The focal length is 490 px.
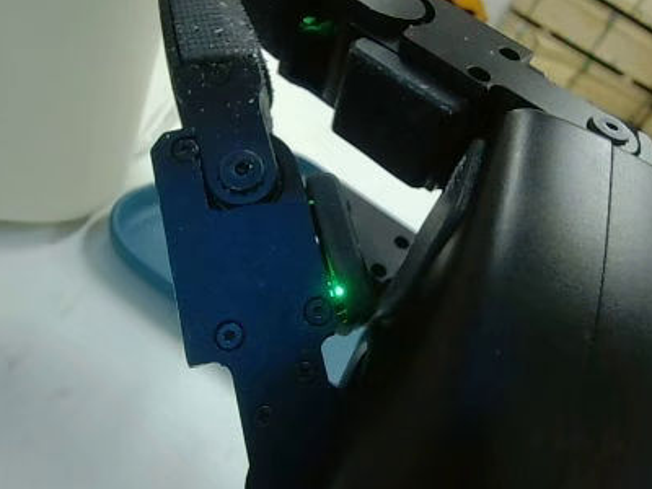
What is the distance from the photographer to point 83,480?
157mm

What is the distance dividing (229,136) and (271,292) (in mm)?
25

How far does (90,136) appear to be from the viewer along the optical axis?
0.644 feet

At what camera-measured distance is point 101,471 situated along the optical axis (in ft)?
0.526

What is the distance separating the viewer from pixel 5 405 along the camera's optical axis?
16.2 centimetres

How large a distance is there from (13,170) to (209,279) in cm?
15.9

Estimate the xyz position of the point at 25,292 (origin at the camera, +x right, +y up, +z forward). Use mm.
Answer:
(-113, -18, 193)

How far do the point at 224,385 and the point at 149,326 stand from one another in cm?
3.9

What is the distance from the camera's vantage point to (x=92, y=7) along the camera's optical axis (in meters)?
0.162

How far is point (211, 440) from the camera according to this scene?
0.183 m

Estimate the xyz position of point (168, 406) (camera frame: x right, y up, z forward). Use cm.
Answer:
(-5.7, -5.9, 18.5)

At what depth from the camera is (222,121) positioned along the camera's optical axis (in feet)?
0.248

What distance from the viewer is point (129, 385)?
185 mm

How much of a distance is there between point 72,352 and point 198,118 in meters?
0.142

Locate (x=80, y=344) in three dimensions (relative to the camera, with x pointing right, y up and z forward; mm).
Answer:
(-90, -37, 187)

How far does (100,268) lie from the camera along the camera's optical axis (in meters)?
0.216
